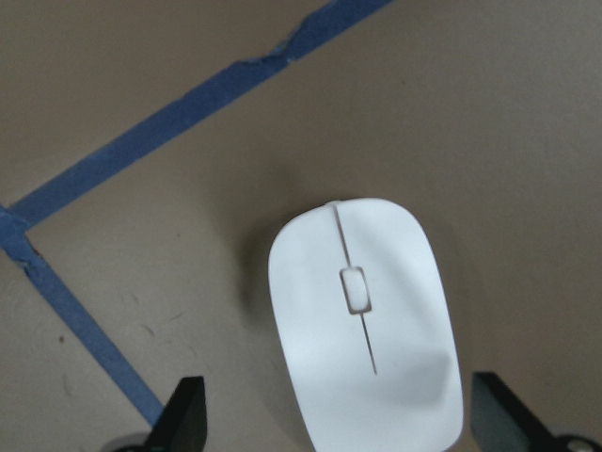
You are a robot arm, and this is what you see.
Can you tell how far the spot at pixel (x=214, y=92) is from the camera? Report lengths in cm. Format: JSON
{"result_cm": 14.6}
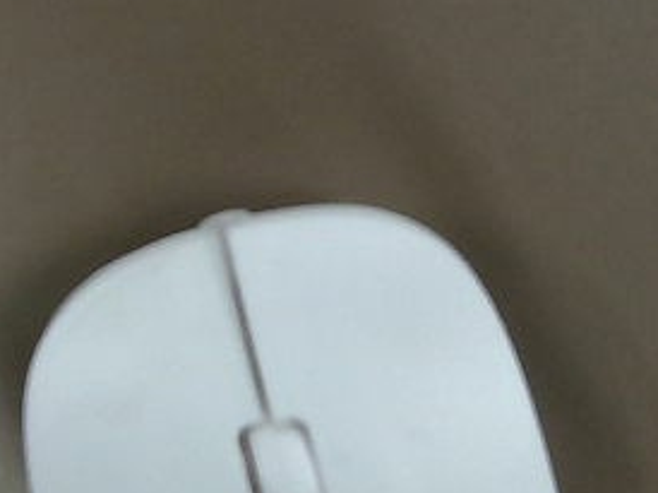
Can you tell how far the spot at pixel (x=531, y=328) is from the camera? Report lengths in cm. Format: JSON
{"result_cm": 14.0}
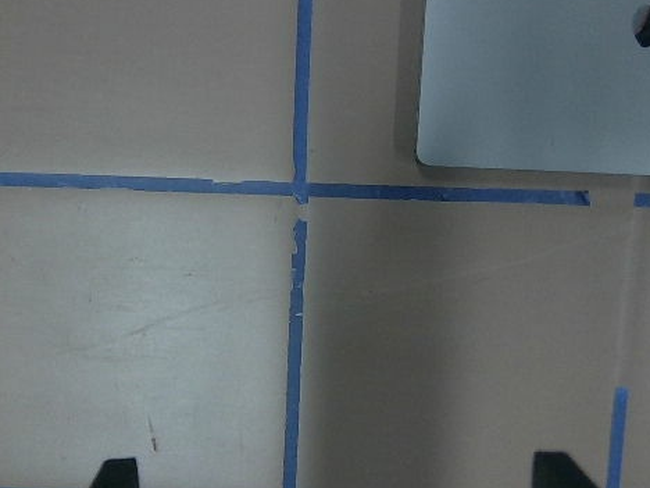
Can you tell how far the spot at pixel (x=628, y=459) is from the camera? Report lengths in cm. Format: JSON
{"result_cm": 49.6}
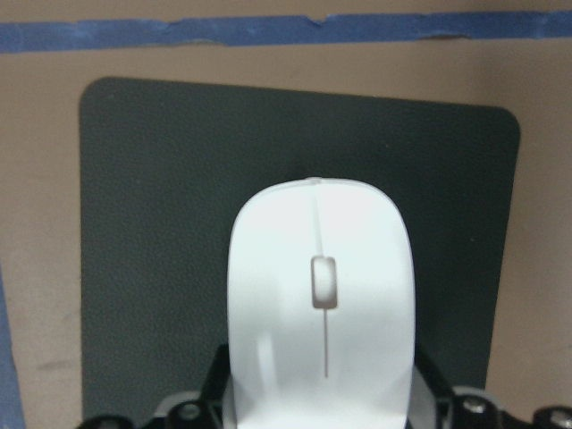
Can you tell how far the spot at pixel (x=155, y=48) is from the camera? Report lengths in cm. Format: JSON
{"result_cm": 14.6}
